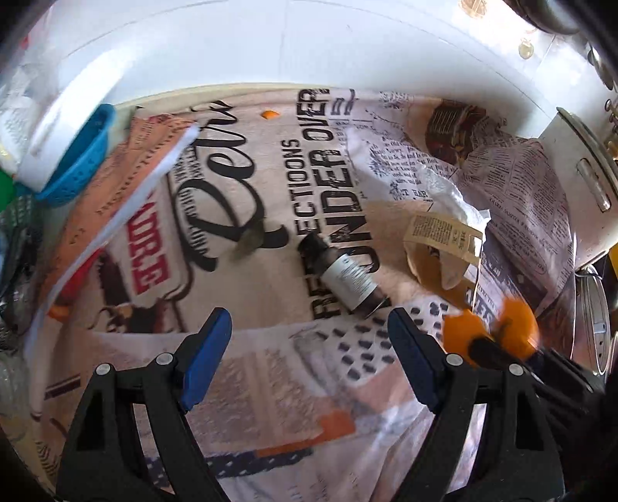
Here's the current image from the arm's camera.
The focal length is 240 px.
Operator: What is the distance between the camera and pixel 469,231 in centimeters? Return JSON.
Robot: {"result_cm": 15.9}
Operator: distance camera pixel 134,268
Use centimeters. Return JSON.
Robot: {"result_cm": 16.1}
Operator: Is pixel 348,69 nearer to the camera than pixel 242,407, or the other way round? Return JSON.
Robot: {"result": "pixel 242,407"}
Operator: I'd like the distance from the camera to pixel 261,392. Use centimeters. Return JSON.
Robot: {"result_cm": 13.9}
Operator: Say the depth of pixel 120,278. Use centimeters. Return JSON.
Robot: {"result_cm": 15.5}
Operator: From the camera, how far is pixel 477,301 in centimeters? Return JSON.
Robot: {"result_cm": 19.6}
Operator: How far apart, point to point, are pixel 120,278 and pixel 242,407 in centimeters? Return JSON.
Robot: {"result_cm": 14.5}
